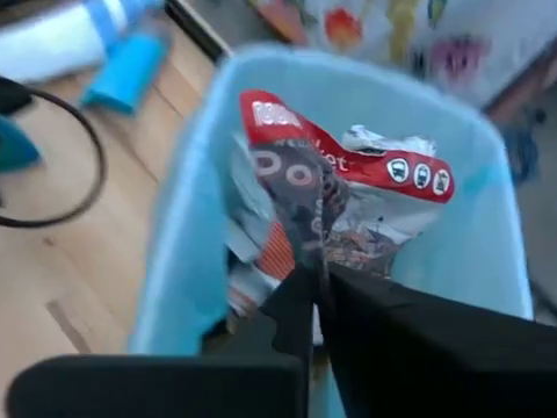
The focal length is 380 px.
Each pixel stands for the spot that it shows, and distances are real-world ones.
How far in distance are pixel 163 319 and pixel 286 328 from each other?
0.10m

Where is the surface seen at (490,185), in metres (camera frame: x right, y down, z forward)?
(0.128, -0.014, 0.225)

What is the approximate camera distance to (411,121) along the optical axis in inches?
9.37

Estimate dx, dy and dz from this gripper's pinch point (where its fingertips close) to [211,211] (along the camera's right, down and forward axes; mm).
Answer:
(-43, -18, 76)

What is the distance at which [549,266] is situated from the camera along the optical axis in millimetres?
1611

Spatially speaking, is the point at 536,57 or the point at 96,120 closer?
the point at 96,120

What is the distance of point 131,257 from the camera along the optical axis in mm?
431

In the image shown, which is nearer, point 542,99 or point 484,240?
point 484,240

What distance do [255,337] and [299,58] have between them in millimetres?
189

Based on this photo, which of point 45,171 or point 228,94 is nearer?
point 228,94

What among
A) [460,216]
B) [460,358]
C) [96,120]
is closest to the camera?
[460,358]

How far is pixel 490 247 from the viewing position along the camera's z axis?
21.6 centimetres

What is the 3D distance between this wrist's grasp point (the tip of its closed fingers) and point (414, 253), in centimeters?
18.6

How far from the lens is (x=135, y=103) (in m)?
0.49

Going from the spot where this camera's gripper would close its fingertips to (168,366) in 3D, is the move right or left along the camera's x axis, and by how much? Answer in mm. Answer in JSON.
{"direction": "left", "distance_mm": 21}

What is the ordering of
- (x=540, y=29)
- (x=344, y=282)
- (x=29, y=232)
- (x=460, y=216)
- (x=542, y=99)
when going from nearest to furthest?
(x=344, y=282)
(x=460, y=216)
(x=29, y=232)
(x=540, y=29)
(x=542, y=99)

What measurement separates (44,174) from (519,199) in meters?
1.90

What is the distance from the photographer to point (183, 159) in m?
0.18

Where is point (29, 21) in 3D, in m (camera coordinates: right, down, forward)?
(-0.322, -0.243, 0.481)

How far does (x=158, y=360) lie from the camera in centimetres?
3.7

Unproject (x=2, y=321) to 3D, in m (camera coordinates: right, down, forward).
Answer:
(-0.279, 0.113, 0.374)

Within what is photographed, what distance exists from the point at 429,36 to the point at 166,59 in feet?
2.86

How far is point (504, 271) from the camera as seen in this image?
20.4 centimetres

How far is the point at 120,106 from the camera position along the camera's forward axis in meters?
0.48

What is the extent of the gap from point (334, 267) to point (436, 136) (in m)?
0.18

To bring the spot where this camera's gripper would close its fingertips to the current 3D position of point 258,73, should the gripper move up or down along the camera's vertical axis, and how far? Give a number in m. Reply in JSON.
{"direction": "up", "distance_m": 0.097}

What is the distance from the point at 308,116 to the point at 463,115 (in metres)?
0.10
